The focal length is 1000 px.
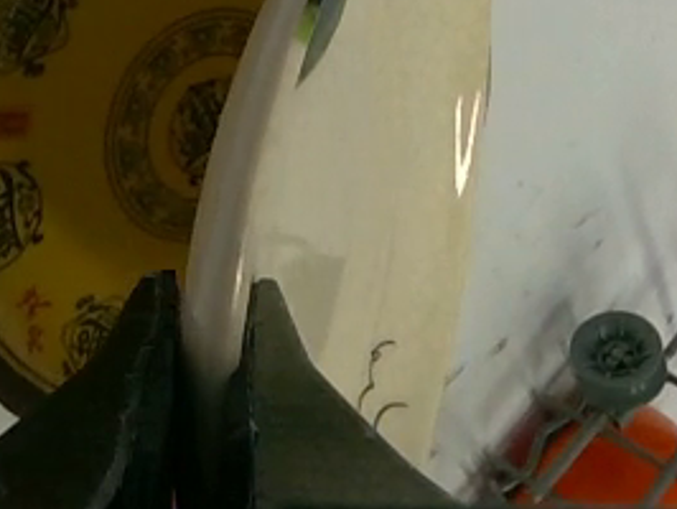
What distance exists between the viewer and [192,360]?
11.5cm

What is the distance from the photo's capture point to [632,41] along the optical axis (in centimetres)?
33.3

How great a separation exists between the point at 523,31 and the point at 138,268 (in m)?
0.138

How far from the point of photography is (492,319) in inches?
13.23

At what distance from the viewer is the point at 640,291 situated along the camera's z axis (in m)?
0.398

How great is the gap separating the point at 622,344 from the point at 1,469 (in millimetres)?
293

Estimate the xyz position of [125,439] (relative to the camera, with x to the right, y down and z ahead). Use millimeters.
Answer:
(-19, 16, 88)

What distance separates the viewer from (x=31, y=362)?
8.26 inches

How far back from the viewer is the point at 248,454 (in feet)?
0.279

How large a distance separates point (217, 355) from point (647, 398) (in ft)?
0.837

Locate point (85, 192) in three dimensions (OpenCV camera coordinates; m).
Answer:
(-0.054, -0.013, 0.209)

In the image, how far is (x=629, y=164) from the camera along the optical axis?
0.359m

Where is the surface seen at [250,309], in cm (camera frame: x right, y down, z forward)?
(-1.1, 0.7, 12.7)

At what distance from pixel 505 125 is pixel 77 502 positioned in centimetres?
24.9

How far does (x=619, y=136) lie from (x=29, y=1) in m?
0.229

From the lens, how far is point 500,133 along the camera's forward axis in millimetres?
302

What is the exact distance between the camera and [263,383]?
10.2cm
